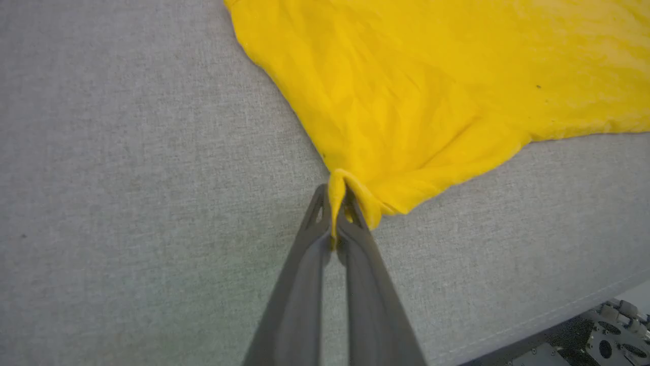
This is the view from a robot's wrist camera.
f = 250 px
Give the depth of the spot at pixel (480, 83) relative to the camera. In mm, please. Return JSON. -> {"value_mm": 173}
From this vantage point, how far off is the spot at pixel (577, 22)? In mm, please. Return JSON. -> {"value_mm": 208}
How far from the camera would you say the spot at pixel (46, 120) is? In mm, please. Return JSON. -> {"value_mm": 131}
So how far away from us is the spot at pixel (108, 68) in this picture? In mm, please. Return JSON. -> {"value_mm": 143}
